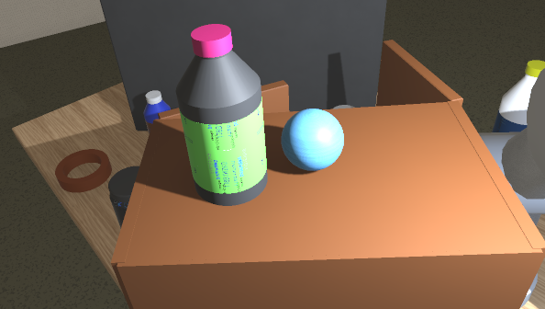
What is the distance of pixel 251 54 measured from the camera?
2.939ft

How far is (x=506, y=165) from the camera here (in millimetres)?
524

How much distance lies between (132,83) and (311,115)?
2.088 feet

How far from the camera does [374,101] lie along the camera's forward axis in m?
0.95

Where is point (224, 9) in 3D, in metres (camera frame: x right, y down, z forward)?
(-0.087, -0.260, 0.843)

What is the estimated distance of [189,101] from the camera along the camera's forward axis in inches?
13.97

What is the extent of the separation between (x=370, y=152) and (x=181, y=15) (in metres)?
0.53

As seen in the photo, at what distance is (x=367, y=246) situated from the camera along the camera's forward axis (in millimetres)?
373

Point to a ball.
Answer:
[312, 139]

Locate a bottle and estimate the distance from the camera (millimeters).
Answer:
(222,120), 357 millimeters

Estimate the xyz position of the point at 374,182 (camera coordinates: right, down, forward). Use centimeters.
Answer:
(9.1, 2.5, 42.9)

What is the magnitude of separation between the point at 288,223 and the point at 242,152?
7.1cm

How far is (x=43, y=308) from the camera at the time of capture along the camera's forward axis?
1457 millimetres

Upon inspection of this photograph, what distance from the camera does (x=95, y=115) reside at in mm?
1090

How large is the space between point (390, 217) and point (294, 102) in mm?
585

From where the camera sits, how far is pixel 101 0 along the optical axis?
2.773 ft

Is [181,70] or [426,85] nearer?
[426,85]
